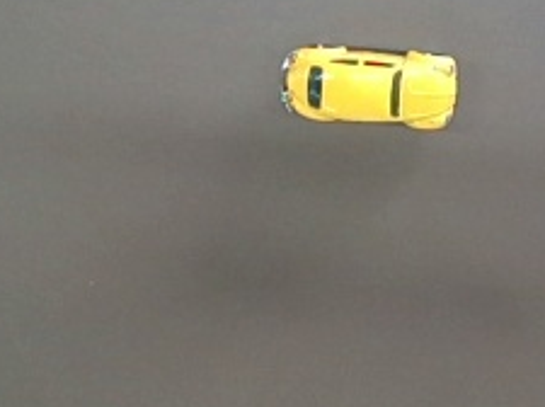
The breadth of the car at (369, 88) is about 4.4 cm.
The estimate for the length of the car at (369, 88) is 10.6 cm.
Along the camera's viewing axis, the car at (369, 88) is 57.1 cm out.
